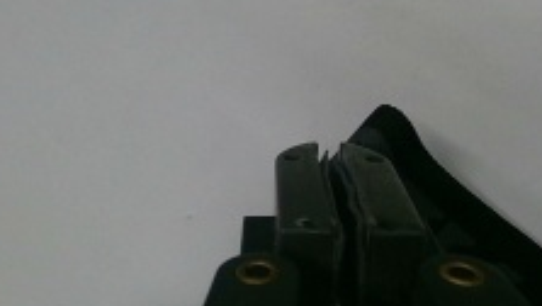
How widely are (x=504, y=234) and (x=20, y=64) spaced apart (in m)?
0.175

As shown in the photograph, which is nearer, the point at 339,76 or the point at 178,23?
the point at 339,76

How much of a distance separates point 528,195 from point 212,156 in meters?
0.083

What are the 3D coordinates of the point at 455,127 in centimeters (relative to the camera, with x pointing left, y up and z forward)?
(-4.9, 0.7, 13.8)

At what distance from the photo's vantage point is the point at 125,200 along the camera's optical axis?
15.2 centimetres

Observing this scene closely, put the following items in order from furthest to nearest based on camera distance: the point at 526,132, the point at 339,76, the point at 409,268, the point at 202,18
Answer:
the point at 202,18, the point at 339,76, the point at 526,132, the point at 409,268

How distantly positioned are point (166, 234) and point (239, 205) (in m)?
0.021

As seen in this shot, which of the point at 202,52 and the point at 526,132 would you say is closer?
the point at 526,132

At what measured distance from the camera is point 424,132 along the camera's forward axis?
14.0 cm

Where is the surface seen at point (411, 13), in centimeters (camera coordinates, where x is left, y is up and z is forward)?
(-4.3, 4.3, 16.1)

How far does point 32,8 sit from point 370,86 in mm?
141

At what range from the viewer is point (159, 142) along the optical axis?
160 mm

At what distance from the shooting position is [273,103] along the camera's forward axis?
0.157 m

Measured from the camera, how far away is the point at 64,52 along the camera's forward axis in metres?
0.191

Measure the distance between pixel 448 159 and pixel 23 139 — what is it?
0.438 ft

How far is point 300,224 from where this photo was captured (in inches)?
3.15

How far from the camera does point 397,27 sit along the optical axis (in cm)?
15.9

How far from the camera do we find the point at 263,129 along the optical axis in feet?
0.501

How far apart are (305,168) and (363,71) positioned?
6.5 cm

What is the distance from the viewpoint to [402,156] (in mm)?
112

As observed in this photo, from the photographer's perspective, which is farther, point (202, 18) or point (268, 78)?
point (202, 18)

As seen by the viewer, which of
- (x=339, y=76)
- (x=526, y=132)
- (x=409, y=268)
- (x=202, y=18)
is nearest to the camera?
(x=409, y=268)

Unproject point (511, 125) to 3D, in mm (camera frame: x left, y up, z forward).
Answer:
(-62, 7, 135)
